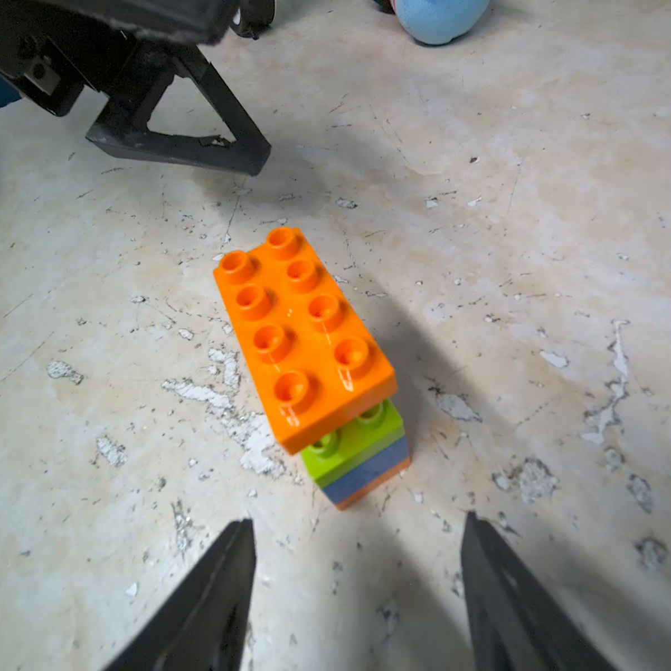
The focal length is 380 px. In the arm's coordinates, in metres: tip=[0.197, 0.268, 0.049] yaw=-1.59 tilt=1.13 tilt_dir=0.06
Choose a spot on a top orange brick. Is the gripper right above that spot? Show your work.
Top orange brick: pixel (324, 376)
Where the gripper would land: (365, 567)
Gap right in the image ≈ -0.002 m
Gap up in the image ≈ 0.029 m
Image right, in the arm's axes = (cos(yaw), sin(yaw)) = (cos(-1.59), sin(-1.59)) = (-0.019, -1.000)
Image up, in the arm's axes = (-sin(yaw), cos(yaw)) = (1.000, -0.019)
Move = gap right * image right + gap up * image up = -0.002 * (-0.019, -1.000) + 0.029 * (1.000, -0.019) = (0.029, 0.001) m
Goal = tip + move = (0.197, 0.268) + (0.029, 0.001) = (0.226, 0.269) m
Distance to move = sqrt(0.029^2 + 0.001^2) = 0.029 m
Lined up (within 0.02 m)? 0.029 >= 0.02, so no
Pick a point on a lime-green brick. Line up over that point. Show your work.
Lime-green brick: pixel (372, 431)
Where the gripper would land: (365, 567)
Gap right in the image ≈ 0.007 m
Gap up in the image ≈ 0.027 m
Image right, in the arm's axes = (cos(yaw), sin(yaw)) = (cos(-1.59), sin(-1.59)) = (-0.019, -1.000)
Image up, in the arm's axes = (-sin(yaw), cos(yaw)) = (1.000, -0.019)
Move = gap right * image right + gap up * image up = 0.007 * (-0.019, -1.000) + 0.027 * (1.000, -0.019) = (0.027, -0.008) m
Goal = tip + move = (0.197, 0.268) + (0.027, -0.008) = (0.224, 0.260) m
Distance to move = sqrt(0.027^2 + (-0.008)^2) = 0.028 m
Lined up before the move (within 0.02 m)? 0.028 >= 0.02, so no
